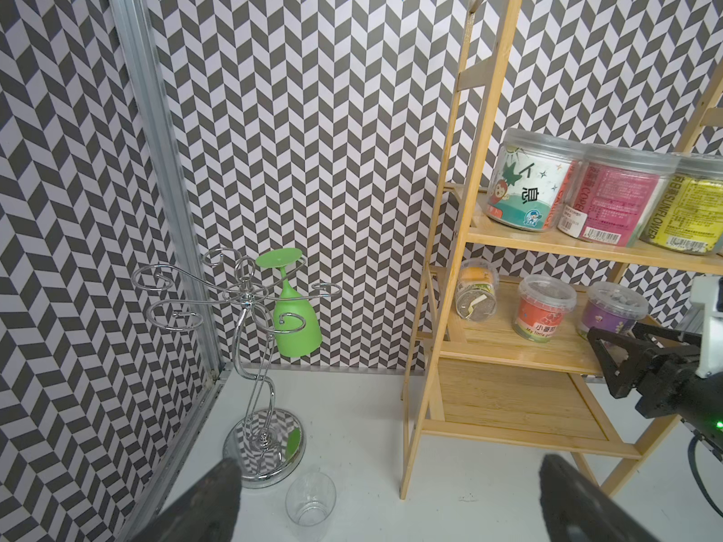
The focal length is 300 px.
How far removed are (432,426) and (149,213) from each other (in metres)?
0.56

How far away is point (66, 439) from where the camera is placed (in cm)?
39.7

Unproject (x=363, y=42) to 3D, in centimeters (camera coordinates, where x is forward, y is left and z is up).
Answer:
(49.1, -0.7, 32.8)

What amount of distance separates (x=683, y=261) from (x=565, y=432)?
0.27 metres

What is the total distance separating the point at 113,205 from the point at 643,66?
33.26 inches

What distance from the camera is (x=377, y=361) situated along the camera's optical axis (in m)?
0.76

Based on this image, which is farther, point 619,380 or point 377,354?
point 377,354

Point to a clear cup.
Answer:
(309, 502)

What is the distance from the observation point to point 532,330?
385 mm

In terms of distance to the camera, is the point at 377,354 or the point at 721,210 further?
the point at 377,354

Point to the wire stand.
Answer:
(253, 328)

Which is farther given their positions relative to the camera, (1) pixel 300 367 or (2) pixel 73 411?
(1) pixel 300 367

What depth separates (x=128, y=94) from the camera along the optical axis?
48.6cm

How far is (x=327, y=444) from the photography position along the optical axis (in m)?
0.58

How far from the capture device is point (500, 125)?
21.19 inches

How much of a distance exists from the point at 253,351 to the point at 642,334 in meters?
0.74

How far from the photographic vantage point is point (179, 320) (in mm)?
636

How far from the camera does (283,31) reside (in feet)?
1.62

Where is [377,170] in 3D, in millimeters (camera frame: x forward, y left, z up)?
(573, -35, 171)
